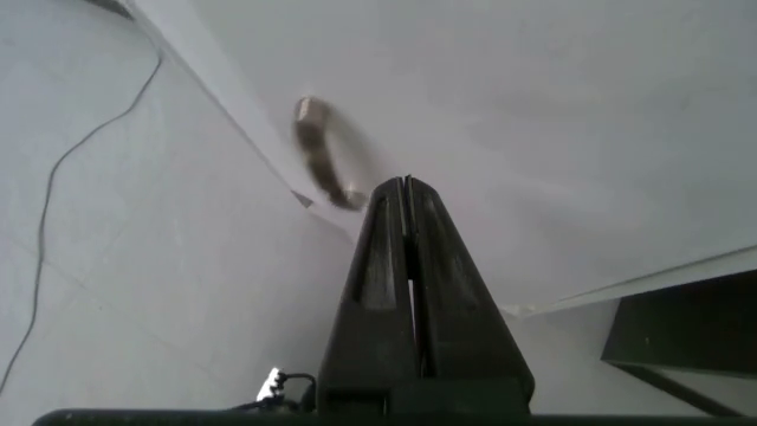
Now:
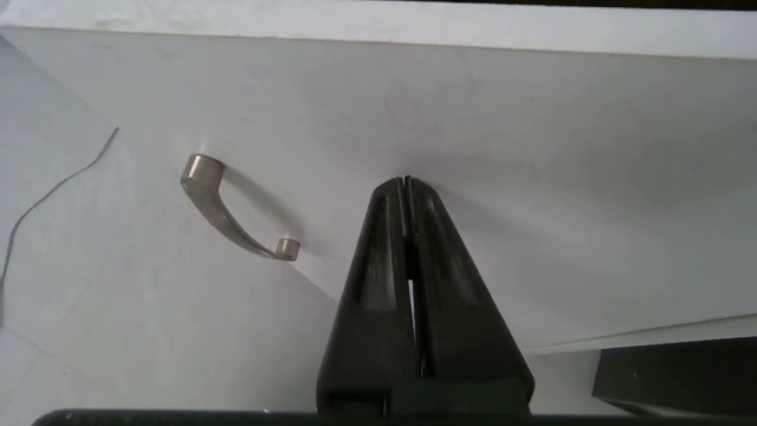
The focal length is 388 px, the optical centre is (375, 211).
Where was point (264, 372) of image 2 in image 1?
[286, 318]
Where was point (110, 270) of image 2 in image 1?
[143, 215]
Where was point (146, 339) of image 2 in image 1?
[175, 281]
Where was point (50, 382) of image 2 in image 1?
[87, 315]
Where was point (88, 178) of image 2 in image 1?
[122, 126]
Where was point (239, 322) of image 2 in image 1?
[264, 271]
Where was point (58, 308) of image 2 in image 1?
[94, 247]
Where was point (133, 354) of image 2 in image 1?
[163, 294]
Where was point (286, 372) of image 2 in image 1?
[308, 319]
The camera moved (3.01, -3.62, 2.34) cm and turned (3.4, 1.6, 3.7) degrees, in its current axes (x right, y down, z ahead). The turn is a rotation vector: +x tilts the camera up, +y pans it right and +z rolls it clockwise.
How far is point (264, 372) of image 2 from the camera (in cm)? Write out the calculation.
Match in image 1: (286, 318)
Lens distortion: small
Without the rotation = (286, 318) rotated by (-3.4, -1.6, -3.7) degrees = (281, 350)
Parallax in y = 350 - 372 = -22 px
Pixels from centre = 350 - 211 = 139 px
Depth = (focal length * move down - pixels from centre * move ahead) / parallax = (388 * (-3.62) - 139 * 2.34) / (-22) = (-1404.56 - 325.26) / (-22) = -1729.82 / (-22) = 78.6 cm
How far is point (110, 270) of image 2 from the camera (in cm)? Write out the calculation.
Match in image 1: (143, 215)
Lens distortion: small
Without the rotation = (143, 215) rotated by (-3.4, -1.6, -3.7) degrees = (129, 254)
Parallax in x = 129 - 110 = 19 px
Pixels from centre = 129 - 375 = -246 px
Depth = (focal length * move right - pixels from centre * move ahead) / parallax = (388 * 3.01 - (-246) * 2.34) / 19 = (1167.88 - (-575.64)) / 19 = 1743.52 / 19 = 91.8 cm
